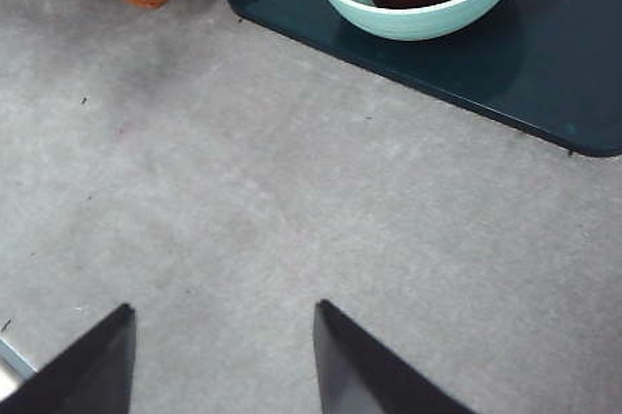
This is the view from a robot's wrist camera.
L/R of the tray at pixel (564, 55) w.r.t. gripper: Right
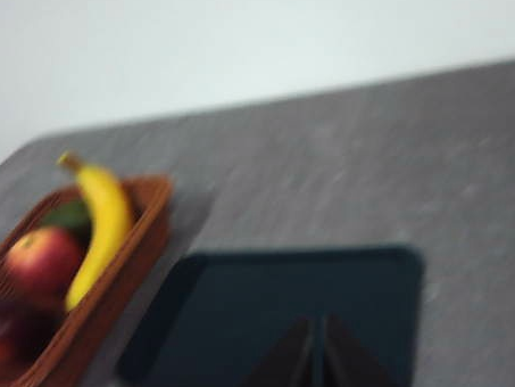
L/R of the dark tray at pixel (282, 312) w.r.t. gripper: Left
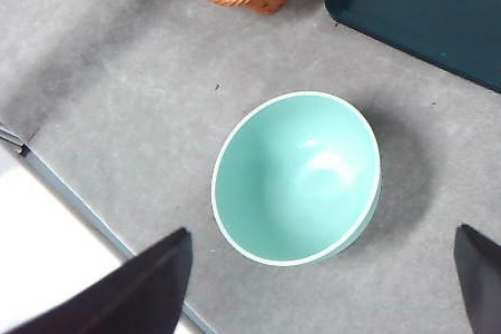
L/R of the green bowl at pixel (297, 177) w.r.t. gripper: Left
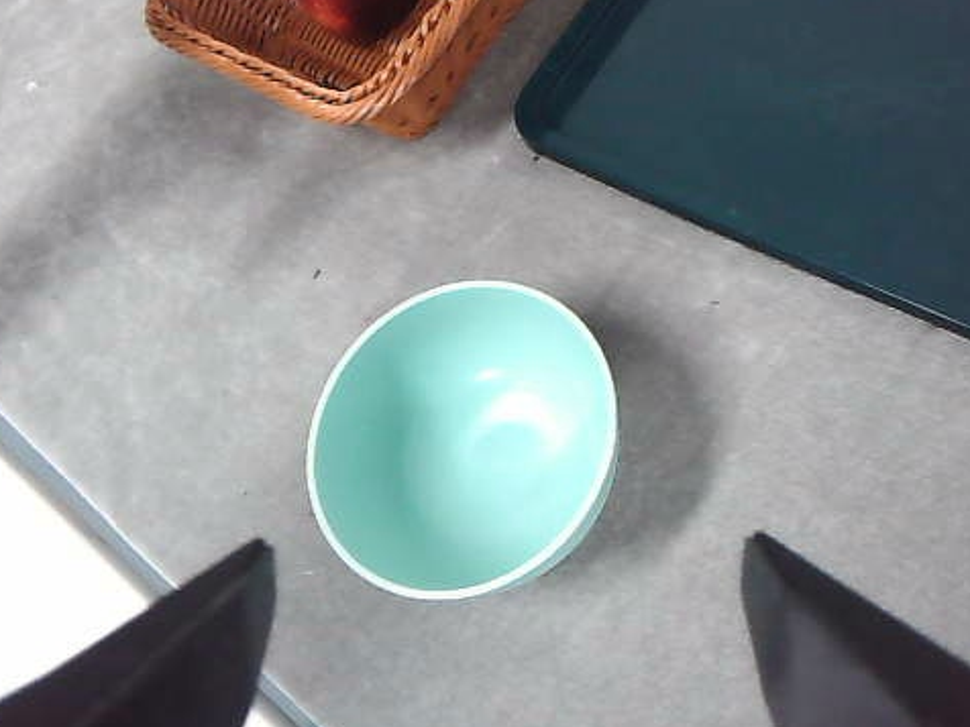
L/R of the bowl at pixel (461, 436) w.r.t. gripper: Left
